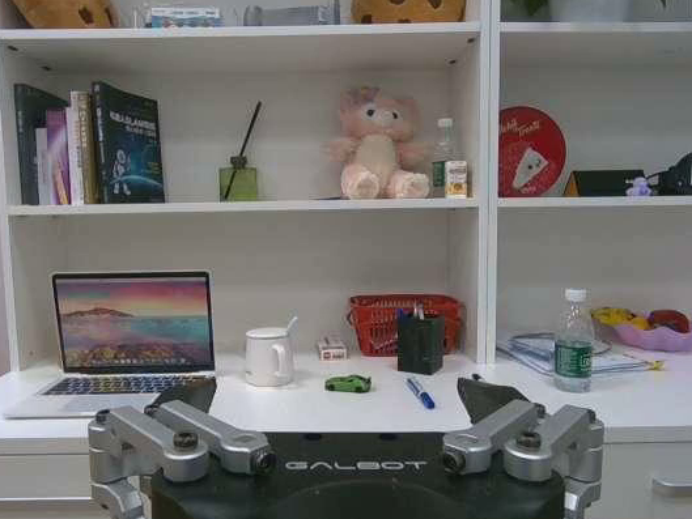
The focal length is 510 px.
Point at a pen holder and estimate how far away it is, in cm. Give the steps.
Pixel: (419, 335)
Edges: (421, 319), (421, 373)
Span in the image = 373 - 319 = 54 px
Real span ≈ 10.7 cm
Depth = focal length · real span / span in the image = 510 · 10.7 / 54 = 101.1 cm
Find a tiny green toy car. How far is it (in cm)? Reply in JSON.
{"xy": [343, 383], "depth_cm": 91.1}
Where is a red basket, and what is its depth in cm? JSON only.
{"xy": [373, 315], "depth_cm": 112.3}
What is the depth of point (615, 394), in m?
0.870
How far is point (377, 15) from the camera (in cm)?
113.0
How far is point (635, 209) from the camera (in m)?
1.272
